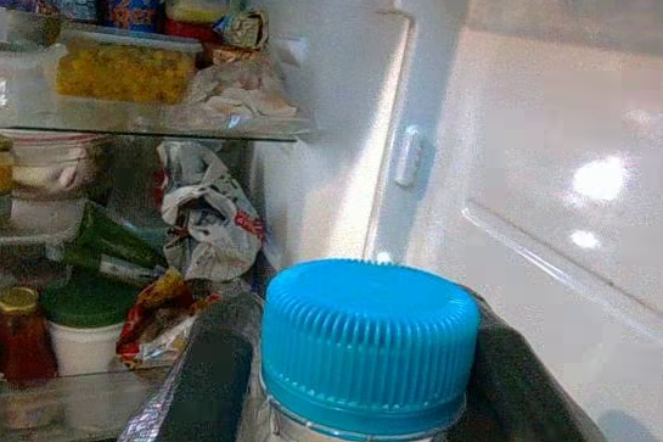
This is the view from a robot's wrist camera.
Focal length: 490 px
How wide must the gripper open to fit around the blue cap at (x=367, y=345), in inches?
1.2 in

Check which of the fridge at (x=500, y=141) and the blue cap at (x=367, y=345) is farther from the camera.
the fridge

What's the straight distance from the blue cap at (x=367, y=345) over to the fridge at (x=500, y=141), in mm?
206 mm

